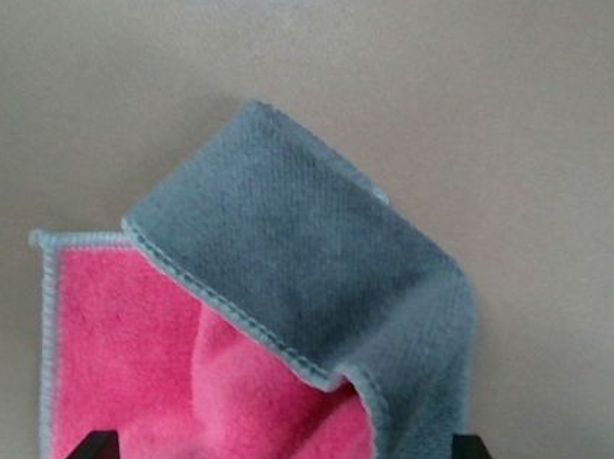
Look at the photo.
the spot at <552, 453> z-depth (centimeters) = 20.1
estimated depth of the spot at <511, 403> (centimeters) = 20.1
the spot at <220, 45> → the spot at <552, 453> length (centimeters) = 19.1
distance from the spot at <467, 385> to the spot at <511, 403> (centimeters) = 2.0
